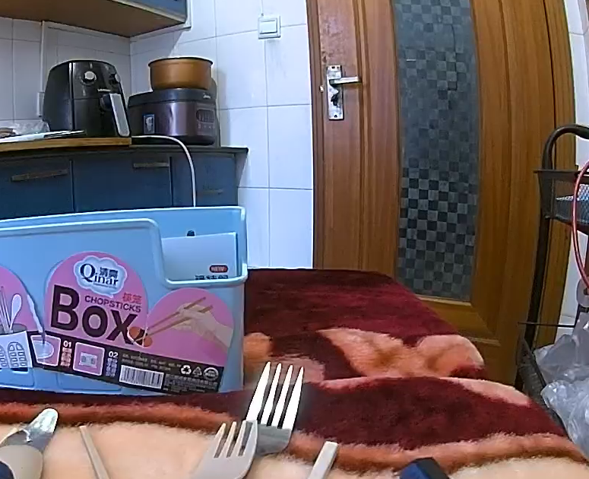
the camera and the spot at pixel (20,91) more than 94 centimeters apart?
yes
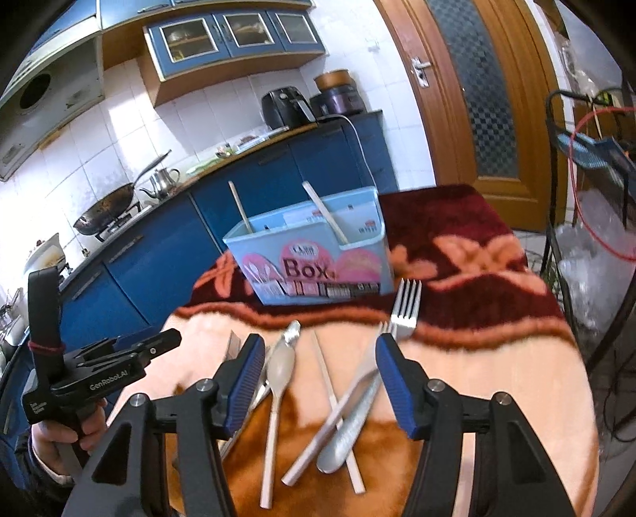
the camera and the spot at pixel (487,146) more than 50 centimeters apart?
yes
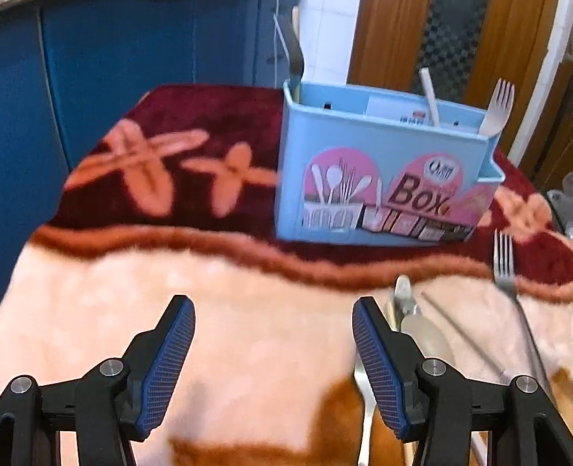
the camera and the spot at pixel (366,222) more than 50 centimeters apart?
no
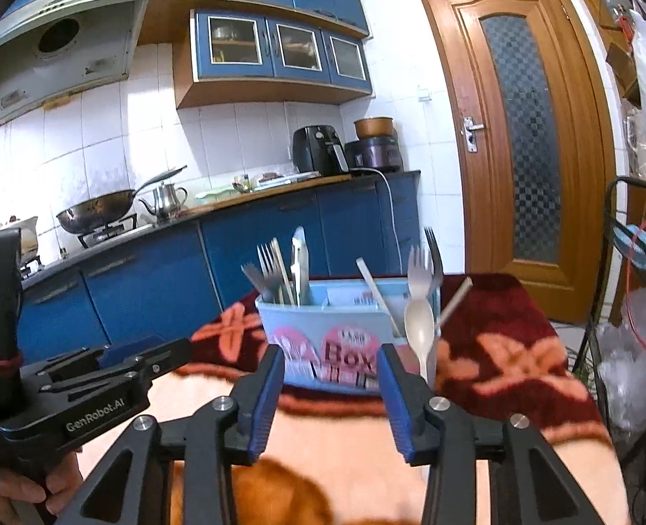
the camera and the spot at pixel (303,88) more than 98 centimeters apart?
yes
